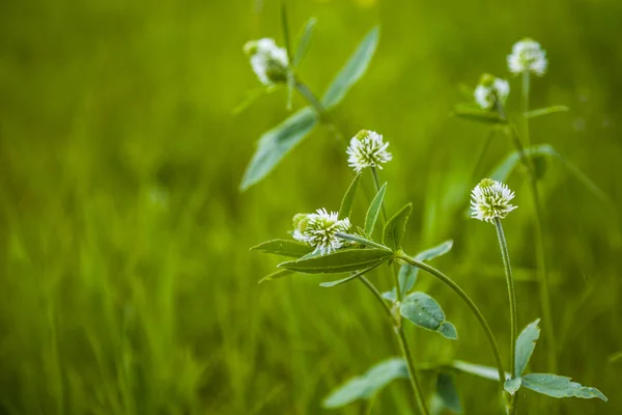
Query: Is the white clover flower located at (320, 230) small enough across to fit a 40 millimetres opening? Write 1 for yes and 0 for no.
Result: 1
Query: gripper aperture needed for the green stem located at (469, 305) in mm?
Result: 3 millimetres
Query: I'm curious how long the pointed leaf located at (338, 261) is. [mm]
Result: 46 millimetres
